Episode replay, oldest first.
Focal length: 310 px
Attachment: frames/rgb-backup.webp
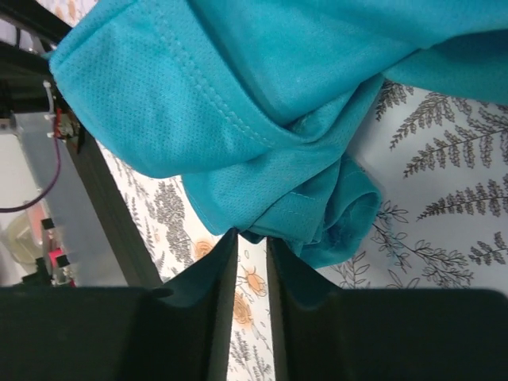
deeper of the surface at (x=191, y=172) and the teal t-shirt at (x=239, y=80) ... surface at (x=191, y=172)
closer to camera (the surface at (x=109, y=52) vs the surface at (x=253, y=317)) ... surface at (x=109, y=52)
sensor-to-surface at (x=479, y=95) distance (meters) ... 0.095
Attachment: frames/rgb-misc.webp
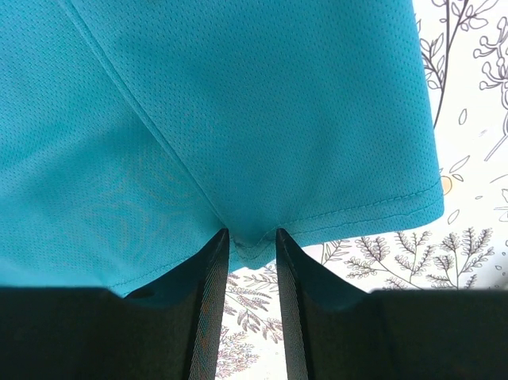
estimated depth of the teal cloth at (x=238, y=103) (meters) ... 0.114
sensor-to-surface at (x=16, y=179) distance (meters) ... 0.127
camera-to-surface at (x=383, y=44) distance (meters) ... 0.099
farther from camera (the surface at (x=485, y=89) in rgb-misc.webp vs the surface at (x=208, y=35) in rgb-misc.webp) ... surface at (x=485, y=89) in rgb-misc.webp
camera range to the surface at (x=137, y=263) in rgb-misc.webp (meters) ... 0.164
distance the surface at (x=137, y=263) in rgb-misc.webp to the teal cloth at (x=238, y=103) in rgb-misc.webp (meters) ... 0.103
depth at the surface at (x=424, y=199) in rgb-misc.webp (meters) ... 0.132
